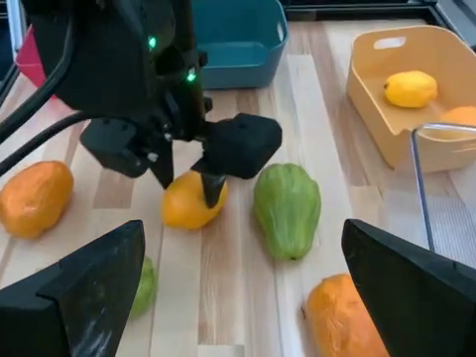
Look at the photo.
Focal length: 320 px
Operator: Can you tell me if the green squash at x=286, y=188 is right or left of the orange fruit at x=186, y=213 in this shot?
(1) left (2) right
Robot: (2) right
Operator: Judging by the image, which way, down or up, should the orange fruit at x=186, y=213 go to reach the orange basket at x=424, y=49?
(1) down (2) up
Robot: (2) up
Operator: Getting the yellow fruit at x=35, y=194 to the orange fruit at x=186, y=213 means moving it which way on screen, right or left?
(1) right (2) left
Robot: (1) right
